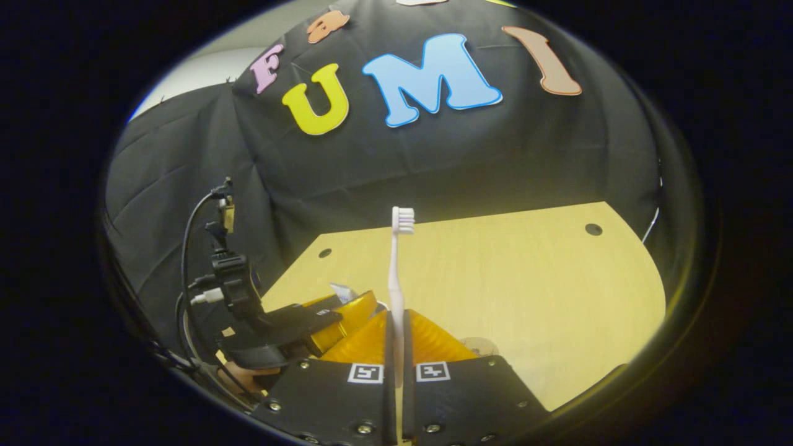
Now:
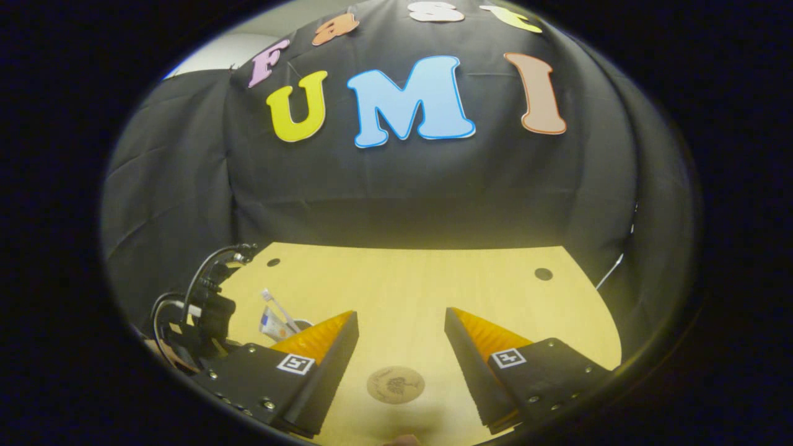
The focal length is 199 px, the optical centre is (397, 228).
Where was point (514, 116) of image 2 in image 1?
[533, 81]
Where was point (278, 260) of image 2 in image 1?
[329, 250]
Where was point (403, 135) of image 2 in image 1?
[433, 109]
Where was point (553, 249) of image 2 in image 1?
[597, 204]
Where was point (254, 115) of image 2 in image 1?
[273, 118]
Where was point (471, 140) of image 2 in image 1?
[500, 106]
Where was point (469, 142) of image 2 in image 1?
[498, 108]
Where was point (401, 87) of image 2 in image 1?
[418, 65]
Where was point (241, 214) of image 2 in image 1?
[283, 214]
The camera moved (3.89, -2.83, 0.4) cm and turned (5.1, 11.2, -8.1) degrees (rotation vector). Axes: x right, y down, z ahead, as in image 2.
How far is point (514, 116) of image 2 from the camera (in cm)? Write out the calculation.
Match in image 1: (533, 81)
Lens distortion: too large to triangulate
Depth ≈ 36.2 cm
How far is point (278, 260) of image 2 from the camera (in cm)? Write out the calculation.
Match in image 1: (329, 250)
Lens distortion: too large to triangulate
Depth ≈ 61.3 cm
